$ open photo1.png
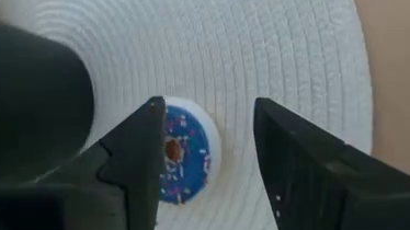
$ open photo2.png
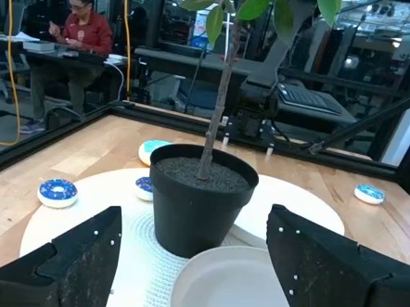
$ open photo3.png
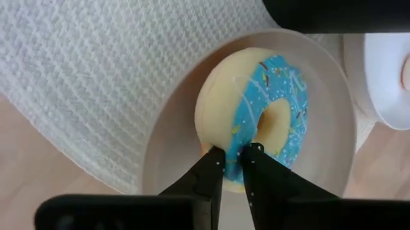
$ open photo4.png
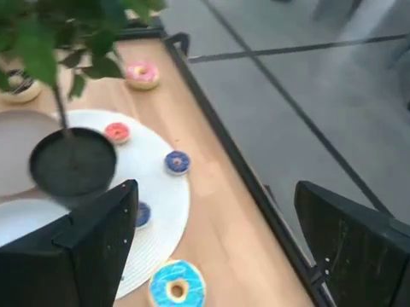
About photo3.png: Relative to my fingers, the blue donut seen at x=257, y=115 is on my right.
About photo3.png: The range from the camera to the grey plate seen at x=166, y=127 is 11cm.
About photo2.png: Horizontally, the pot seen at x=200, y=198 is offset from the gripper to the right.
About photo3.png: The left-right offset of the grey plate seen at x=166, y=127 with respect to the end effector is 3cm to the left.
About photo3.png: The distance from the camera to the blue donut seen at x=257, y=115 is 10cm.
